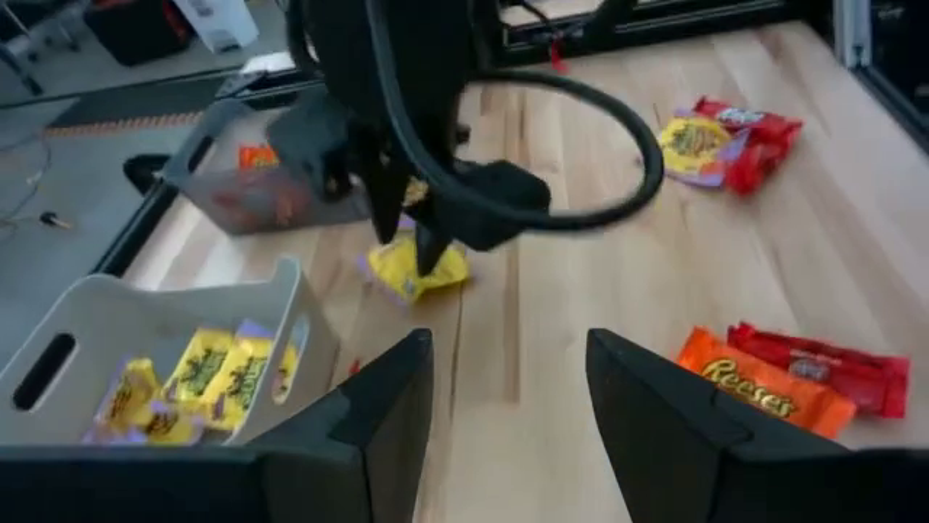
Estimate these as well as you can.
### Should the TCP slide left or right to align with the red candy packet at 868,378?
right

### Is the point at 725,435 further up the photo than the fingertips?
no

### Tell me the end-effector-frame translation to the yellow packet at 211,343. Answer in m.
left by 0.204 m; down by 0.119 m; forward by 0.212 m

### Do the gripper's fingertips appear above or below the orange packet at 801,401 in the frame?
above

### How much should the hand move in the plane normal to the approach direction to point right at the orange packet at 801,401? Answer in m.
right by 0.163 m; down by 0.094 m

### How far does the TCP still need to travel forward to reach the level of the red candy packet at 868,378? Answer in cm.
about 12.0 cm

